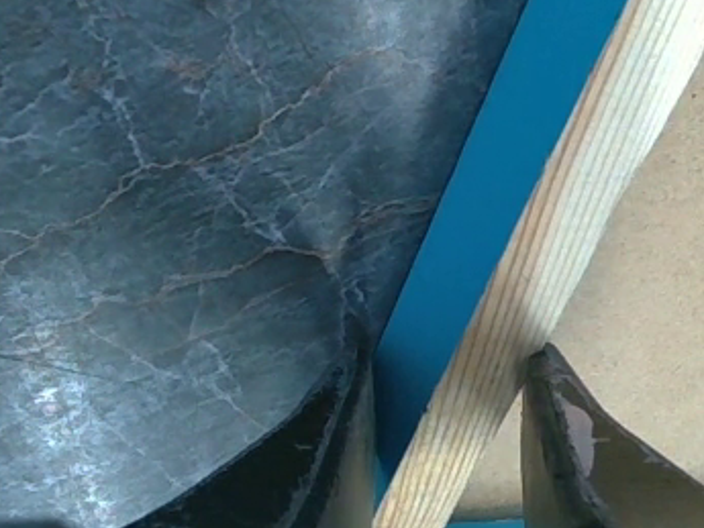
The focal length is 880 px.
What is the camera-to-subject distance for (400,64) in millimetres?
118

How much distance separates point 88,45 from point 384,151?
41 millimetres

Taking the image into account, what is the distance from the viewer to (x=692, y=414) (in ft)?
0.587

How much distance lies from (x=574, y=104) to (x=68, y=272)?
71 millimetres

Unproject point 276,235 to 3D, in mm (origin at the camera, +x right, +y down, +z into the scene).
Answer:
(-10, -4, 130)

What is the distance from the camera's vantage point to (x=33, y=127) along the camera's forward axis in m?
0.111

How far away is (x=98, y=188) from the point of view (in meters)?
0.118

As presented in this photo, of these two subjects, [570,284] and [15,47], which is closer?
[15,47]

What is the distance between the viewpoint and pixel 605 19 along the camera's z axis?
0.106 m

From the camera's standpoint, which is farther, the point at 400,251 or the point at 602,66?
the point at 400,251

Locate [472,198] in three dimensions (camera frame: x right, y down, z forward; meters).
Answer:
(0.018, -0.009, 0.127)

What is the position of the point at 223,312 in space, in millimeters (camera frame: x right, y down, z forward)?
(-19, 7, 137)

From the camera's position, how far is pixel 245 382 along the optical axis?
0.147m

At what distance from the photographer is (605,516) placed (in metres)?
0.074

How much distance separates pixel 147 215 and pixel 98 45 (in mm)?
25

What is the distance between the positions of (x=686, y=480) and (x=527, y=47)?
0.200 feet

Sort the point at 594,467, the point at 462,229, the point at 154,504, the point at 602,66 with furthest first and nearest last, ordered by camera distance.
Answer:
the point at 154,504
the point at 462,229
the point at 602,66
the point at 594,467

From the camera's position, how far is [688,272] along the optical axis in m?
0.150

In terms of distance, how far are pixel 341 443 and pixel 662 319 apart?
82 millimetres

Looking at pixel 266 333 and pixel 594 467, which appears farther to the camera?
pixel 266 333

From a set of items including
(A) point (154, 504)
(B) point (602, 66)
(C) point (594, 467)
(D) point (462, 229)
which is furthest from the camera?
(A) point (154, 504)

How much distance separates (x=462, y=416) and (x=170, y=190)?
5.7 cm

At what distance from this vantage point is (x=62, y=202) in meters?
0.118
